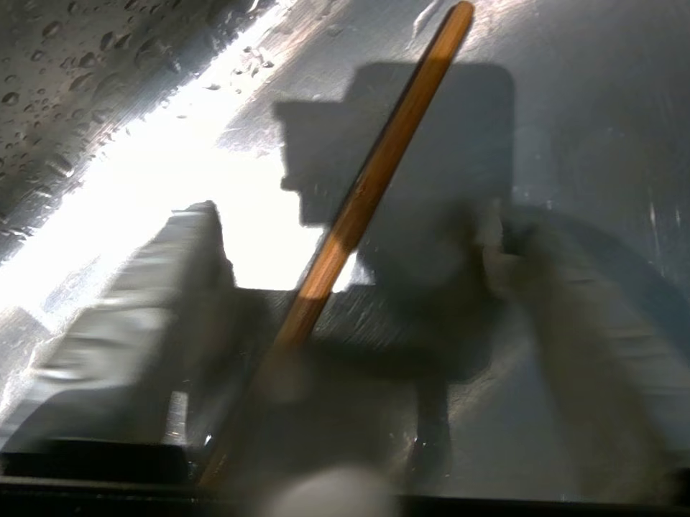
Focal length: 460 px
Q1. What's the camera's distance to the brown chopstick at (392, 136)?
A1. 135 millimeters.

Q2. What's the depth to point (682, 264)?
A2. 139 millimeters.

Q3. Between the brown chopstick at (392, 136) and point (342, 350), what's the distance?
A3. 64 millimeters.

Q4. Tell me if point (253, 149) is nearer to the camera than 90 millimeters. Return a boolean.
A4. False

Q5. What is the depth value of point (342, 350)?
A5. 136 millimeters.

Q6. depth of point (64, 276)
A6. 135 millimeters.

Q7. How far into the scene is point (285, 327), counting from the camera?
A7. 136 millimeters.

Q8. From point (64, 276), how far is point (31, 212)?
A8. 21 millimeters.

